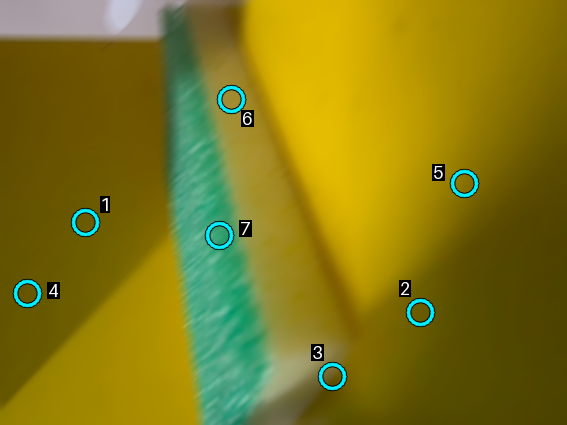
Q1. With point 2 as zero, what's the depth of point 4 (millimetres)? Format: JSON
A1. {"value_mm": 89}

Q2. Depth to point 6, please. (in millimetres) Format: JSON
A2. {"value_mm": 96}

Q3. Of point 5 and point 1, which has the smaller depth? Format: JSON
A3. {"value": "point 5"}

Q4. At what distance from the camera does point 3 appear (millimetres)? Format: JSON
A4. {"value_mm": 76}

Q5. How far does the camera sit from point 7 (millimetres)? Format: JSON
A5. {"value_mm": 81}

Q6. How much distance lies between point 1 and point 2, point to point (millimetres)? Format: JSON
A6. {"value_mm": 155}

